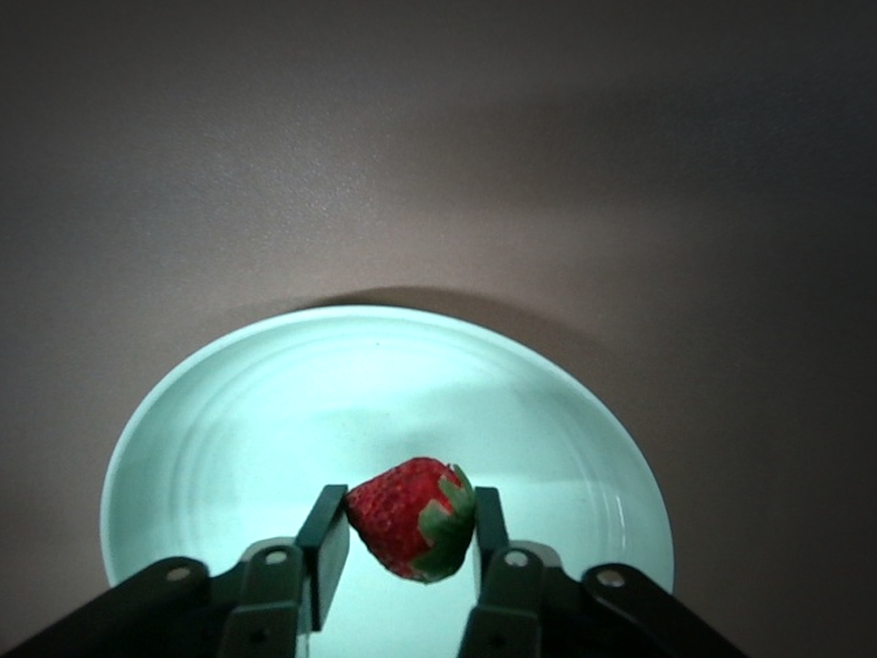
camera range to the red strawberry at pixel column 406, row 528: 132 millimetres
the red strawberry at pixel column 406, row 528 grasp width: 31 millimetres
